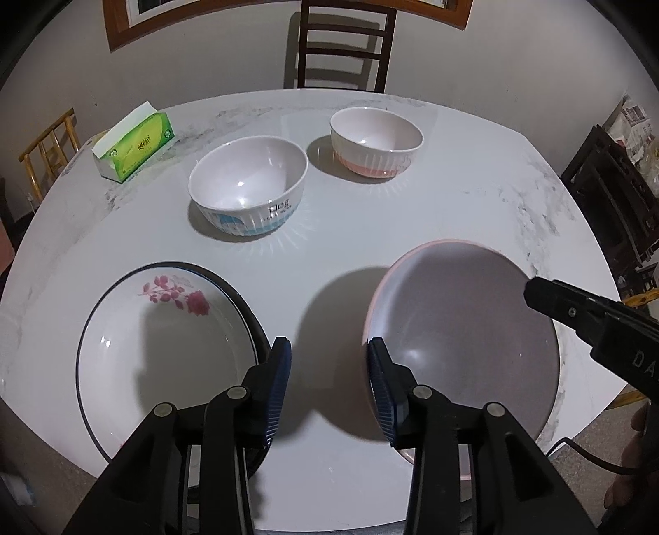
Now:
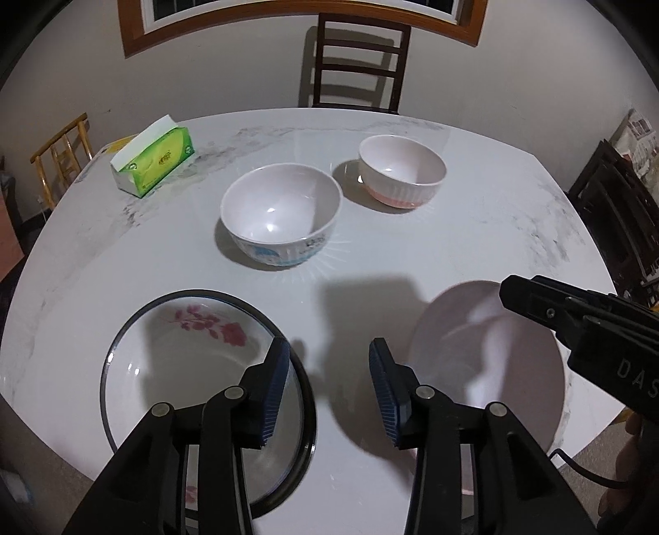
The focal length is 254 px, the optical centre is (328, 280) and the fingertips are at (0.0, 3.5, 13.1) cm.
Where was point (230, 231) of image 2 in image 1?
[197, 203]
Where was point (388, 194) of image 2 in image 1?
[360, 163]
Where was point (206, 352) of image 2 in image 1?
[172, 324]
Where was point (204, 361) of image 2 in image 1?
[171, 333]
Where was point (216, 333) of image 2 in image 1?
[182, 304]
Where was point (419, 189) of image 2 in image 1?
[391, 156]
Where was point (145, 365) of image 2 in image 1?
[115, 337]
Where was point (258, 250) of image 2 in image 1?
[222, 218]
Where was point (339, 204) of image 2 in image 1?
[304, 170]
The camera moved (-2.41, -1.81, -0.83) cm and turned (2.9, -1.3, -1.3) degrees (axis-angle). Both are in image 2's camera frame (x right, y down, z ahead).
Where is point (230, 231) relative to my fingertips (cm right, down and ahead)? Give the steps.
In image 1: (197, 203)
Lens distortion: too large to triangulate
Depth ≈ 20.3 cm
Right of the camera ≈ -8.4 cm
Down from the camera ≈ -4.1 cm
Offset = (right, down, depth) - fingertips = (-8.4, -4.1, 20.3) - (0.0, 3.5, 13.1) = (-8.4, -7.6, 7.2) cm
Between the fingers? no
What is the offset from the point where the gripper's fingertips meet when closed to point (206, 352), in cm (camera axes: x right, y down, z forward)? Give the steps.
In image 1: (172, 324)
Lens distortion: too large to triangulate
Depth ≈ 19.6 cm
Right of the camera ≈ -10.6 cm
Down from the camera ≈ 6.3 cm
Offset = (right, down, depth) - fingertips = (-10.6, 6.3, 19.6) - (0.0, 3.5, 13.1) = (-10.6, 2.8, 6.5) cm
Between the fingers? no
